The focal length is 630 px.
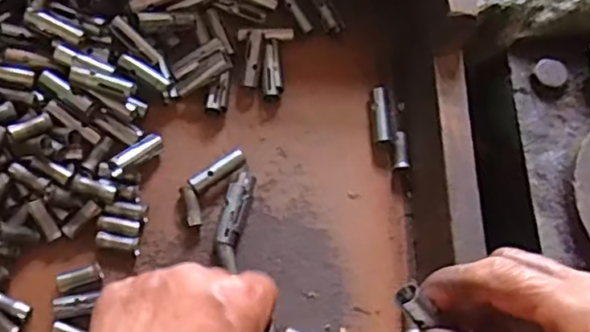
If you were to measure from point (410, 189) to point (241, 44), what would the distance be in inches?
5.52

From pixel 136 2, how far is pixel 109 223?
0.14 metres

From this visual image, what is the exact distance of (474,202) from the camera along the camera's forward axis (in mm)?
349

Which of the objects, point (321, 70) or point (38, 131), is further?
point (321, 70)

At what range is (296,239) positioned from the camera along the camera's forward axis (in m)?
0.38

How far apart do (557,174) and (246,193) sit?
0.18 meters

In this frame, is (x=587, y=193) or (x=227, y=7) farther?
(x=227, y=7)

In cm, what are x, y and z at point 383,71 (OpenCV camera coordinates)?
(5.8, -6.3, 43.8)

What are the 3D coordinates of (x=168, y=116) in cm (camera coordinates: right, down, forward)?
(-8.1, -3.2, 39.8)

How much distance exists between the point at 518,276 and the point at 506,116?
17.3 centimetres

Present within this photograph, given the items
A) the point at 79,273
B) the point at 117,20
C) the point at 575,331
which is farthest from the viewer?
the point at 117,20

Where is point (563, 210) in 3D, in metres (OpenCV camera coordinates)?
(0.147, 0.025, 0.372)

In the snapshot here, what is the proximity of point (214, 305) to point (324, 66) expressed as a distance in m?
0.21

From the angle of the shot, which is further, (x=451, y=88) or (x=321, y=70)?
(x=321, y=70)

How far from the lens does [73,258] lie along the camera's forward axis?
0.35 m

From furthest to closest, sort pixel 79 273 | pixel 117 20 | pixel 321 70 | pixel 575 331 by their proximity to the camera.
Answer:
pixel 321 70 → pixel 117 20 → pixel 79 273 → pixel 575 331

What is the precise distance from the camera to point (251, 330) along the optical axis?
10.56 inches

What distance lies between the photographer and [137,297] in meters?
0.27

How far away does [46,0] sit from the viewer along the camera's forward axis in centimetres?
36.7

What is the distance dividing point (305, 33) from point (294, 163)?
0.09 metres

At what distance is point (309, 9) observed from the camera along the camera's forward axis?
1.420ft

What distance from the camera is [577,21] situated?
15.76 inches

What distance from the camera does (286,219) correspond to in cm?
38.4
